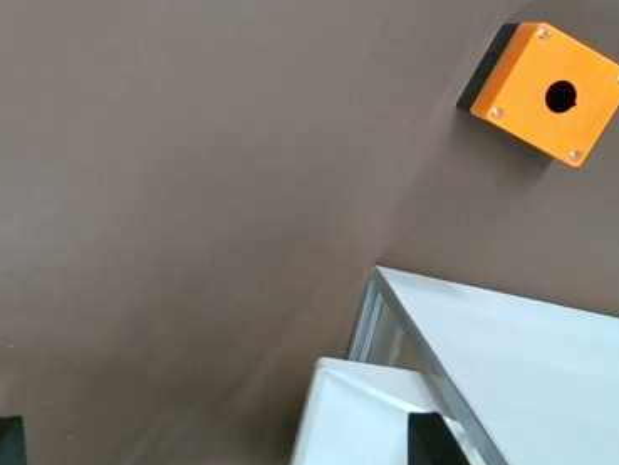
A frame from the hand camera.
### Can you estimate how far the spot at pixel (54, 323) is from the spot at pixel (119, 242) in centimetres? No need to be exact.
9 cm

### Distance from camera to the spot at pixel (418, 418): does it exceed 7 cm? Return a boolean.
true

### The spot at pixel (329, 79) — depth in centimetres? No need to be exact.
48 cm

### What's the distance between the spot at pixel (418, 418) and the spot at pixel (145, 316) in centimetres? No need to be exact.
41 cm

